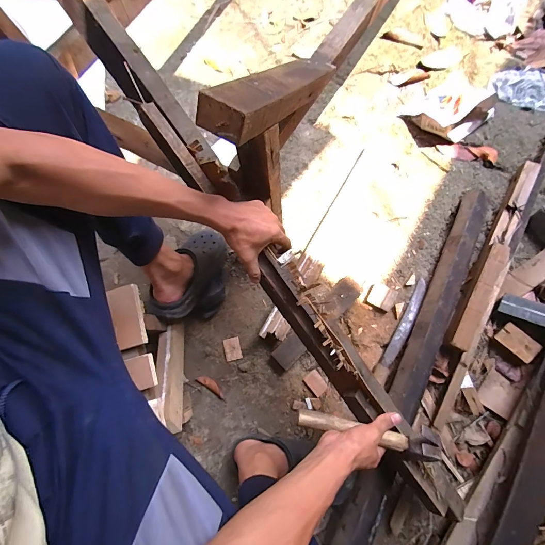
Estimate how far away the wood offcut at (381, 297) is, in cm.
77.9
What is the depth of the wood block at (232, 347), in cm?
79.4
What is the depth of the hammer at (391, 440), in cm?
46.5
